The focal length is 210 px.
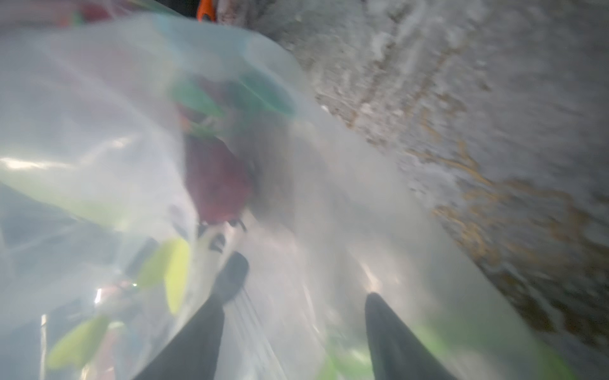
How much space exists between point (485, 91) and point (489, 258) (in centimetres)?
6.4

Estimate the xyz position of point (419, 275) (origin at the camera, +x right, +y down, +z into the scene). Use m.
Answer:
(0.061, 0.041, 0.106)

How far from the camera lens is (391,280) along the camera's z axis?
0.383 ft

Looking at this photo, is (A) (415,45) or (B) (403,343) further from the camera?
(A) (415,45)

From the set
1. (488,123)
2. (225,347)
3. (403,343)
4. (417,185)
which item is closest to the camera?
(403,343)

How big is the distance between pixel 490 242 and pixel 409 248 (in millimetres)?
33

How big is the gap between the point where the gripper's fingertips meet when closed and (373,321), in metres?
0.032

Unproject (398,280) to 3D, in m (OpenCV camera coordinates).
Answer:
(0.055, 0.047, 0.114)

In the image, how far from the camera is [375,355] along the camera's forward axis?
3.37 inches

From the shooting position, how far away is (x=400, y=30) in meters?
0.113

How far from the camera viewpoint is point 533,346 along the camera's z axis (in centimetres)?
7.5

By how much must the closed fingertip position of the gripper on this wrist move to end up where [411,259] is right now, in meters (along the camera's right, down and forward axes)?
(0.058, -0.016, 0.014)

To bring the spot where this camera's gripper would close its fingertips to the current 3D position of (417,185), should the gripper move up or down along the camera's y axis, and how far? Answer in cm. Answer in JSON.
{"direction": "up", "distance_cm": 5.1}

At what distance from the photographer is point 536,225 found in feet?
0.248

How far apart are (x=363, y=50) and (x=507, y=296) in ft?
0.441

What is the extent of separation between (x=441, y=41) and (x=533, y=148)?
5.8 centimetres

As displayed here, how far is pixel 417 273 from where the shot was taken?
0.107 m

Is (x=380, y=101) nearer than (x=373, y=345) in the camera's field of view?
No

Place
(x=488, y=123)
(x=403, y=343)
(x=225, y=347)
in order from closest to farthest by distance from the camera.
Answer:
(x=403, y=343)
(x=488, y=123)
(x=225, y=347)

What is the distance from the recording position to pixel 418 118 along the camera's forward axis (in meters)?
0.107

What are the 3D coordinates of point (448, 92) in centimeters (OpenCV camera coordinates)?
(6.9, -4.0, 9.7)

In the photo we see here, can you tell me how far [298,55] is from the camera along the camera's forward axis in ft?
0.580

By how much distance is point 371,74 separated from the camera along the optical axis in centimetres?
12.7

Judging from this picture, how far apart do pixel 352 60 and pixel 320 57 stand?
1.23 inches

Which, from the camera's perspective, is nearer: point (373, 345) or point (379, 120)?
point (373, 345)

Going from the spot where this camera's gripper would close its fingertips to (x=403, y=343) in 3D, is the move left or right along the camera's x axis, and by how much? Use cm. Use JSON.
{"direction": "right", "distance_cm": 3.3}

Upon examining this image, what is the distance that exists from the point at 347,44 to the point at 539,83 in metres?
0.098
